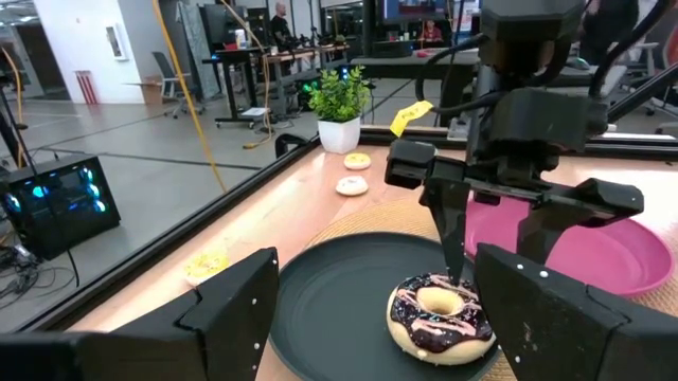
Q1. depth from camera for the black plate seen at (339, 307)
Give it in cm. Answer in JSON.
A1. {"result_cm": 30}

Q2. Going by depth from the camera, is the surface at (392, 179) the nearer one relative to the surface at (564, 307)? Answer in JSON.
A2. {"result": false}

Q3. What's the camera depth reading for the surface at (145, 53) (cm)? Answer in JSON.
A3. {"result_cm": 514}

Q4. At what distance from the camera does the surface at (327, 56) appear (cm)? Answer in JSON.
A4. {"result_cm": 509}

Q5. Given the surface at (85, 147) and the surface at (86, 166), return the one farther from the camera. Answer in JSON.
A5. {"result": "surface at (85, 147)"}

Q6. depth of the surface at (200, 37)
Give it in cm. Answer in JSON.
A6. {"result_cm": 446}

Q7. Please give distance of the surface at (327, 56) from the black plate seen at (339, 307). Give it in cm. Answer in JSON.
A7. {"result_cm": 525}

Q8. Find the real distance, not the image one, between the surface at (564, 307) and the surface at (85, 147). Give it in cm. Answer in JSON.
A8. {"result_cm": 507}

